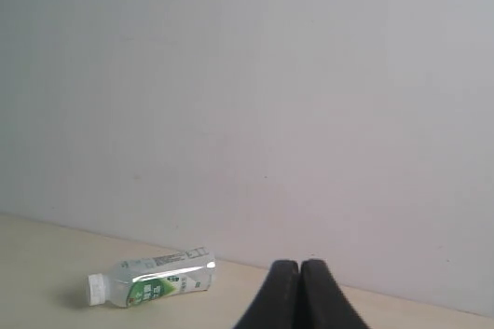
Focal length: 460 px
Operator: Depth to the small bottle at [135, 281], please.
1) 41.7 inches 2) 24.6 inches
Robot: 2
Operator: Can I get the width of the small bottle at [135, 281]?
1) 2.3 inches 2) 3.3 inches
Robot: 1
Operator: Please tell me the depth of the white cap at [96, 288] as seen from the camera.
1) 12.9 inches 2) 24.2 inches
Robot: 2
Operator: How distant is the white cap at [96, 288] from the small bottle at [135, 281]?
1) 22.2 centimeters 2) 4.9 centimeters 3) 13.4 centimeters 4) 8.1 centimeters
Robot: 2
